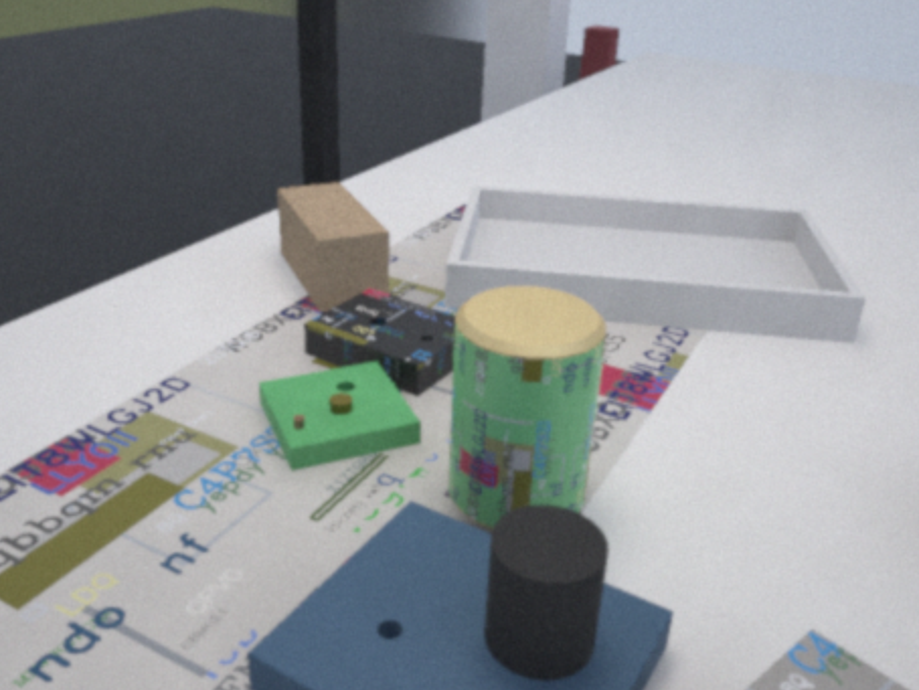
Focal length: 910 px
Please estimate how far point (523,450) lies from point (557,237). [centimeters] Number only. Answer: 41.1
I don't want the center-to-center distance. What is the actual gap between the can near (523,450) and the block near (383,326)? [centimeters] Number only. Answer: 7.6
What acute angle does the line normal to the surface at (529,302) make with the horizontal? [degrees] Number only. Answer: 90
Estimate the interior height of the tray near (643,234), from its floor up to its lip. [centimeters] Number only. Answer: 2.8
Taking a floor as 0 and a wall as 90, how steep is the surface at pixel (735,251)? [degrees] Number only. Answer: 0
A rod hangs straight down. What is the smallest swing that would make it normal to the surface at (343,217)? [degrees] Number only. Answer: 0
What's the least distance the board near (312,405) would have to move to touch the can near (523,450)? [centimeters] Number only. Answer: 3.3
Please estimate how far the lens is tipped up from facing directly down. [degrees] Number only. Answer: 62
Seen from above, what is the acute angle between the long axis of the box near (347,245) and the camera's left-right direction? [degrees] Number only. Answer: 66
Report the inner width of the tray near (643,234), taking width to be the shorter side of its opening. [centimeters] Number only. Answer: 17.3
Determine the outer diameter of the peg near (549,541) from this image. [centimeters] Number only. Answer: 4.6
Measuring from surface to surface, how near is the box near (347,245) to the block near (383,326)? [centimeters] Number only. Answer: 1.8
